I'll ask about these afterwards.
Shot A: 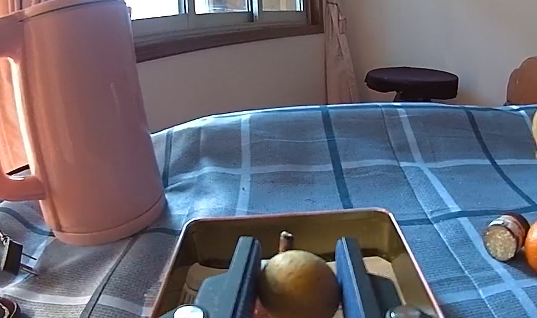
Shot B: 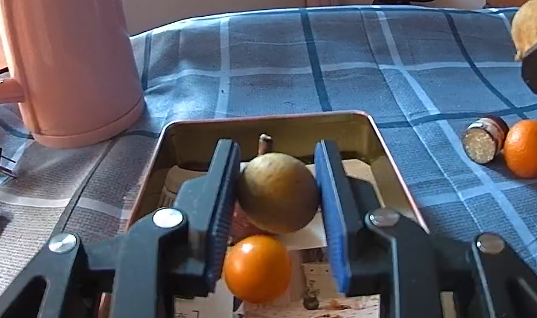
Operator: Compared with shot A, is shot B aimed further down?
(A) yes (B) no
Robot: A
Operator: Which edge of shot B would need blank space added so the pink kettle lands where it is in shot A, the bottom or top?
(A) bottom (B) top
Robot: B
